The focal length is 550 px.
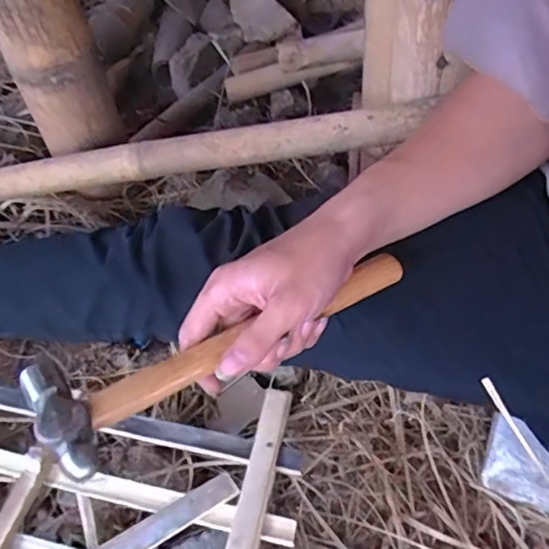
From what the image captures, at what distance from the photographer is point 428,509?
1.743ft

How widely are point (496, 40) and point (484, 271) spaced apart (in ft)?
0.55

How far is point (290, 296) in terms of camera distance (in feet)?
1.11

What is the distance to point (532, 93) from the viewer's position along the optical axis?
39.1 centimetres

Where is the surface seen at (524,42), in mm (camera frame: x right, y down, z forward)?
(161, -150, 352)

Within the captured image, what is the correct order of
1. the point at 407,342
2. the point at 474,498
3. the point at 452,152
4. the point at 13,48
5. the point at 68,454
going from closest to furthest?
the point at 68,454, the point at 452,152, the point at 407,342, the point at 474,498, the point at 13,48

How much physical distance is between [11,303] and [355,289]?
0.38 meters

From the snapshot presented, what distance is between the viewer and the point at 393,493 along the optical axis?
53.7cm

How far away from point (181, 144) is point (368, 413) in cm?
35.2

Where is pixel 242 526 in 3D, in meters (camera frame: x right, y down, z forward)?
(-0.025, 0.197, 0.425)

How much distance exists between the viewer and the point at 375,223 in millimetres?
376

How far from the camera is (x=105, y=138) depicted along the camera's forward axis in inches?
27.87

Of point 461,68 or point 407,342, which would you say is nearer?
point 407,342

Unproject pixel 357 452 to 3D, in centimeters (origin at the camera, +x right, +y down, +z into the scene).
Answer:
(8.5, 18.1, 55.4)

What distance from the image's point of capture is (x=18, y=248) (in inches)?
23.41

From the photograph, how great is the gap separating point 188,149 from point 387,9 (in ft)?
0.84

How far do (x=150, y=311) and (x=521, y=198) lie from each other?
0.34 m

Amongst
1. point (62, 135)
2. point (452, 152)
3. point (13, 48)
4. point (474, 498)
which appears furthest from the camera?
point (62, 135)

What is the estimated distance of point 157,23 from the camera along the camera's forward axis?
1140 mm

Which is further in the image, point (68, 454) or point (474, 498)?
point (474, 498)

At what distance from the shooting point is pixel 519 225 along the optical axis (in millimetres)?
419

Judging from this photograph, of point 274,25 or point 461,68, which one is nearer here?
point 461,68

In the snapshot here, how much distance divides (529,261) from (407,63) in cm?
25.6
